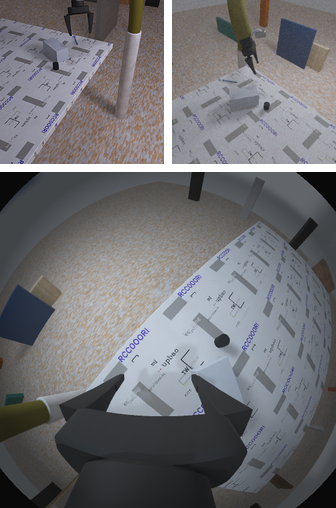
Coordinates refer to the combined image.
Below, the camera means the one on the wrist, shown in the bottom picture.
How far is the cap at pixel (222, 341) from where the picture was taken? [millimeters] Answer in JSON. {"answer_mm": 274}
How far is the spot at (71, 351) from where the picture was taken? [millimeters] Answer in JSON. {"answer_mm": 1005}
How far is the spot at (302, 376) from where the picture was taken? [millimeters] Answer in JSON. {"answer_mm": 285}
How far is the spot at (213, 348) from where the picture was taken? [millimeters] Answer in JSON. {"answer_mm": 300}
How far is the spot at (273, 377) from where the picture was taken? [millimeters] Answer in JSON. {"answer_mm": 286}
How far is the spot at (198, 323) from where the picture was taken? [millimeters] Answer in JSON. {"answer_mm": 312}
